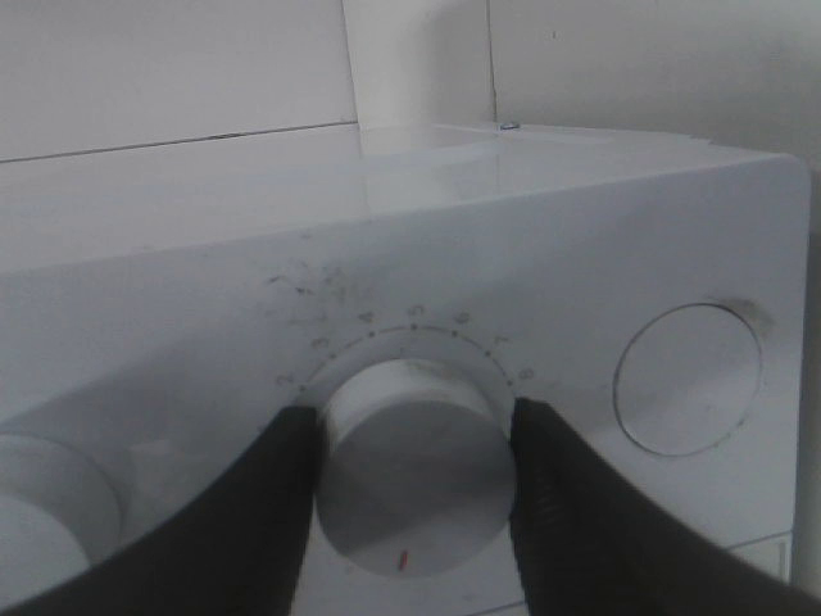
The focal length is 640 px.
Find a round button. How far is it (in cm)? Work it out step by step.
Position in the image: (686, 377)
Opposite edges: (629, 438), (745, 323)
Size in pixels = sqrt((745 - 629)^2 + (438 - 323)^2) = 163 px
Actual size ≈ 3.5 cm
Depth = focal length * actual size / size in pixels = 640 * 3.5 / 163 = 13.7 cm
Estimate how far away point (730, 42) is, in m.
0.18
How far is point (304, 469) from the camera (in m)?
0.10
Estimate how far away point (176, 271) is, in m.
0.11
